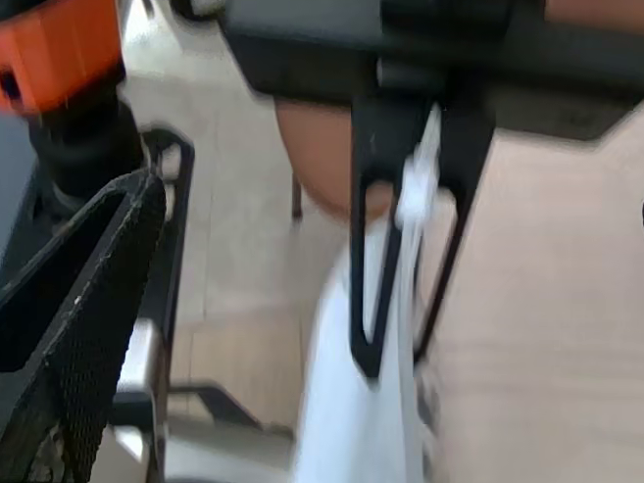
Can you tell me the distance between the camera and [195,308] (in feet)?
4.316

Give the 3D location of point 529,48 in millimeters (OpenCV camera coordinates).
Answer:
(53, -49, 155)

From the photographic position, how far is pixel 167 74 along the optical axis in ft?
6.072

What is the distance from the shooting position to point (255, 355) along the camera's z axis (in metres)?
1.228

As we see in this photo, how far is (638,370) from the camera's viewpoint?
294 mm

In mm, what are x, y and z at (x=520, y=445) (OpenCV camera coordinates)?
(86, 88, 274)

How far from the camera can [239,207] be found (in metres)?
1.481

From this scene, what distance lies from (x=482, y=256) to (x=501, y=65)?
7.86 inches

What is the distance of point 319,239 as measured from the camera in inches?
54.58

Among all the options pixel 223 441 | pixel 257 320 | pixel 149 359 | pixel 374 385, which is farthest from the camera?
pixel 257 320

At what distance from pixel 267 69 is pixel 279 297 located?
1.135 metres

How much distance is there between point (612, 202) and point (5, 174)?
1.012 meters

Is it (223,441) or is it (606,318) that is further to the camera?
(223,441)

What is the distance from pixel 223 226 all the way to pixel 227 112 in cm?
40.6

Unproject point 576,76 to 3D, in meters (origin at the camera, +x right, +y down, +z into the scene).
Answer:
(0.064, -0.041, 0.154)

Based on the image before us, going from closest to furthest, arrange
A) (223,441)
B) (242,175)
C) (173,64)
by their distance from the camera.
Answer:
(223,441) → (242,175) → (173,64)

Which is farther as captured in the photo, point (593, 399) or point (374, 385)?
point (593, 399)

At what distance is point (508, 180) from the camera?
1.222ft

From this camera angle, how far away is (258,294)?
1314 mm

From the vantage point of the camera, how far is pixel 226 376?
1.205m

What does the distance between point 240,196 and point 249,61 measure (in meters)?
1.331

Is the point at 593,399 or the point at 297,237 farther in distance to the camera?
the point at 297,237

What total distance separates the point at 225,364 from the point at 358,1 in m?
1.117
